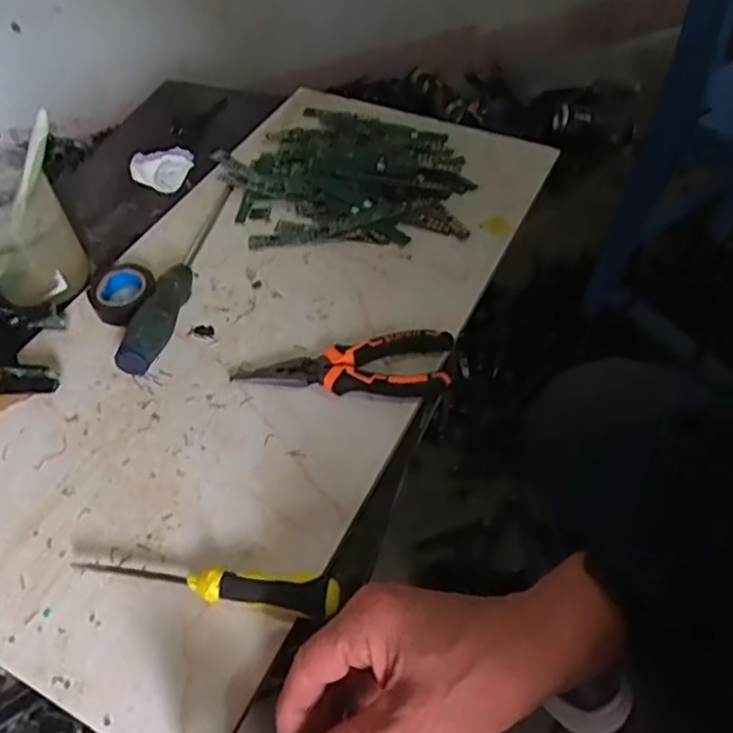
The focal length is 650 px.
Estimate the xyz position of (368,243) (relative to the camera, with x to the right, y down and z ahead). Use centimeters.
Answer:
(0.2, -10.7, 56.9)

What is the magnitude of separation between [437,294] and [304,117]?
0.293m

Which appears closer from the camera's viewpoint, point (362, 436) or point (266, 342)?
point (362, 436)

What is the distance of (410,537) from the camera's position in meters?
0.859

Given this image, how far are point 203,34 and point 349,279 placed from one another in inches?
39.27

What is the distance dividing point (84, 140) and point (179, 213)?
2.873 feet

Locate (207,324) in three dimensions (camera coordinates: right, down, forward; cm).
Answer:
(-12.6, -3.4, 51.8)

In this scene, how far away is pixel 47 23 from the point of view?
3.797 ft

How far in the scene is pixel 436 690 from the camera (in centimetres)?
27.2

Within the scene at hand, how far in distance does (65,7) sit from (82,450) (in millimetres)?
1041

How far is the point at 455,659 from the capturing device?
0.903ft

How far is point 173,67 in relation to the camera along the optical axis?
1.305 meters

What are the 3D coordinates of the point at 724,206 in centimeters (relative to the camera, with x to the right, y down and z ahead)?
(45.9, -20.5, 83.6)

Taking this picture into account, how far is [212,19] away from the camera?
1.271 m

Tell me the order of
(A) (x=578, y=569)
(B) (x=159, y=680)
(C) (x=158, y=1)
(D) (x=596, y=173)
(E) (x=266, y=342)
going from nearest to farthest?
1. (A) (x=578, y=569)
2. (B) (x=159, y=680)
3. (E) (x=266, y=342)
4. (D) (x=596, y=173)
5. (C) (x=158, y=1)

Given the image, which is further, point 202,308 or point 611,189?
point 611,189

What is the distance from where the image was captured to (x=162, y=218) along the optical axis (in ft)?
1.959

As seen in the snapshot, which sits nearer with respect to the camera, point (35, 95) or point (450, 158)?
point (450, 158)

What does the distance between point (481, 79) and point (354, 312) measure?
3.066 feet

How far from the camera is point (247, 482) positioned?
0.428 metres

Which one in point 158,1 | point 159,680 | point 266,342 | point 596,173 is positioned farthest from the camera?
point 158,1

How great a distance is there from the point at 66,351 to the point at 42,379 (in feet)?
0.125

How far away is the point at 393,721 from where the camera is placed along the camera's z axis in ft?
0.899
